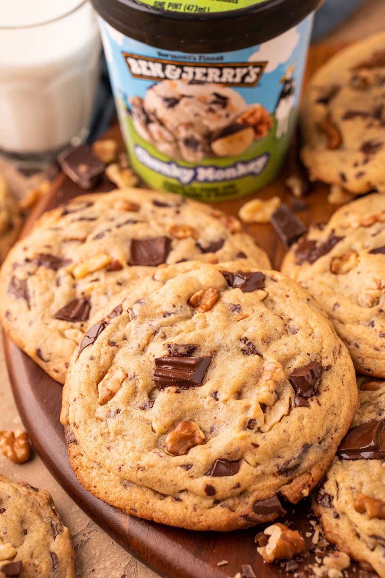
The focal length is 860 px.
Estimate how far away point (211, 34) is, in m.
0.356
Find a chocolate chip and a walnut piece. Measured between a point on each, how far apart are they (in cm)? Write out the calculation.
Chocolate chip: pixel (180, 372), depth: about 32.7 cm
Walnut piece: pixel (282, 543), depth: about 31.3 cm
Offset in the image plane: about 7.1 cm
Depth offset = 32.7 - 31.3 = 1.4 cm
Distance = sqrt(offset in the image plane^2 + depth offset^2) = sqrt(7.1^2 + 1.4^2) = 7.2 cm
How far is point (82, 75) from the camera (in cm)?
47.6
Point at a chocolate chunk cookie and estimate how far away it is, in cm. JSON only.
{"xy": [209, 398], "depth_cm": 32.4}
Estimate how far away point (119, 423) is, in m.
0.325
